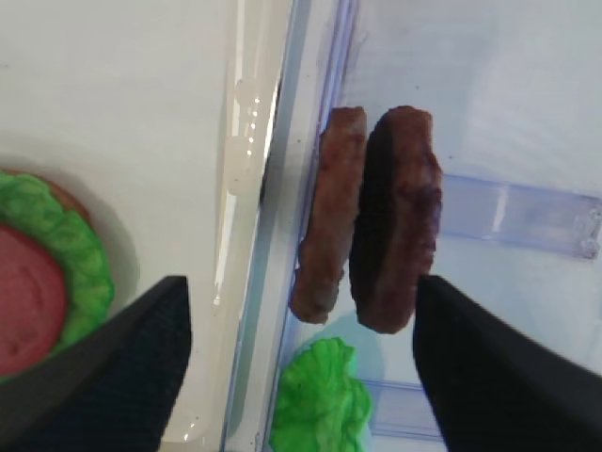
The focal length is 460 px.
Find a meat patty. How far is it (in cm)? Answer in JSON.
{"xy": [324, 247], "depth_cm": 14.9}
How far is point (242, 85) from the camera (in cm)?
22.4
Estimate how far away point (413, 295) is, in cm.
15.6
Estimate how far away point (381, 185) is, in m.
0.164
